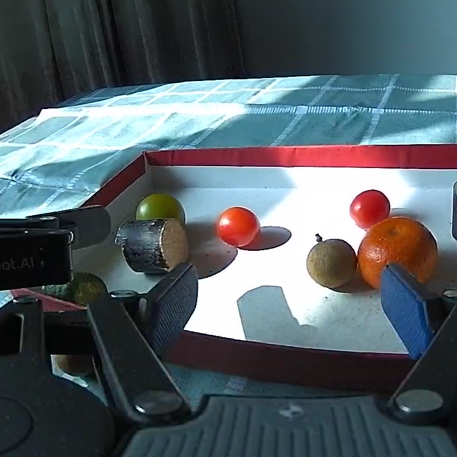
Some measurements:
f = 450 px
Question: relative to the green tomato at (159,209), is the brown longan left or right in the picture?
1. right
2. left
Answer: 1. right

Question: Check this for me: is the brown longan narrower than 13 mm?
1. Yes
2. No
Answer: 2. No

